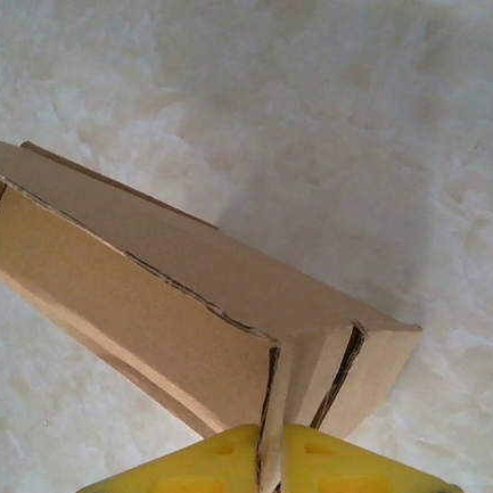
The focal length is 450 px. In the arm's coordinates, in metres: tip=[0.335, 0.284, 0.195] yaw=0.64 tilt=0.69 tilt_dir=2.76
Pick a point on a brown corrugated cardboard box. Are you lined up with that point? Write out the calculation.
Brown corrugated cardboard box: at (188, 310)
Going straight down, the gripper lands at: (385, 377)
Error right in the image ~ -0.037 m
Error up in the image ~ 0.030 m
Image right, in the arm's axes = (cos(yaw), sin(yaw)) = (cos(0.64), sin(0.64)) = (0.802, 0.597)
Image up, in the arm's axes = (-sin(yaw), cos(yaw)) = (-0.597, 0.802)
Move = error right * image right + error up * image up = -0.037 * (0.802, 0.597) + 0.030 * (-0.597, 0.802) = (-0.048, 0.002) m
Goal = tip + move = (0.335, 0.284) + (-0.048, 0.002) = (0.287, 0.286) m
Distance to move = sqrt((-0.048)**2 + 0.002**2) = 0.048 m
Lined up (within 0.02 m)? 0.048 >= 0.02, so no
